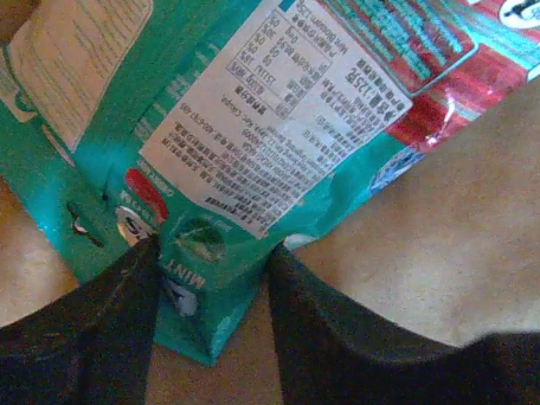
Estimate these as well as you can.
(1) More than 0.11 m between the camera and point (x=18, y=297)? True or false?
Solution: True
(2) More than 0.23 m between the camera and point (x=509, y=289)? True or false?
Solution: False
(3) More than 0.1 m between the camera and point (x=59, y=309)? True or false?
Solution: False
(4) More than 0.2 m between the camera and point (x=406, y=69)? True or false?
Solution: False
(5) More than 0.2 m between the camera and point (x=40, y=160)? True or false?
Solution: False
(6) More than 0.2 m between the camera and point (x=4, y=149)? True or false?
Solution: False
